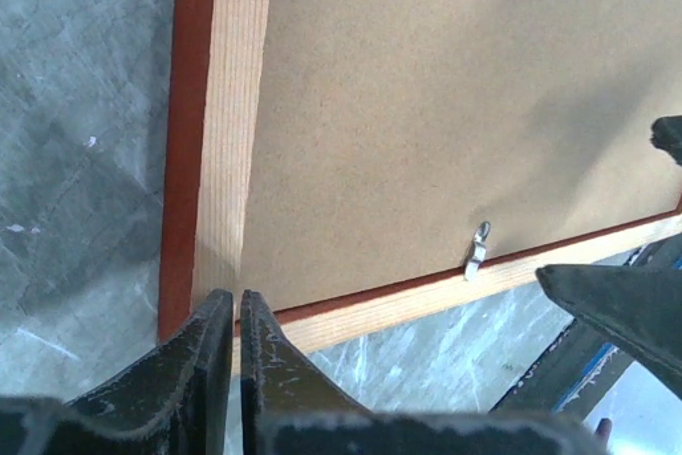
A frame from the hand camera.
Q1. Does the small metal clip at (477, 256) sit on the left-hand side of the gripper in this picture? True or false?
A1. false

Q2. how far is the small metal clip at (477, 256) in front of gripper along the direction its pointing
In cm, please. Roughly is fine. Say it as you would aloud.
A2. five centimetres

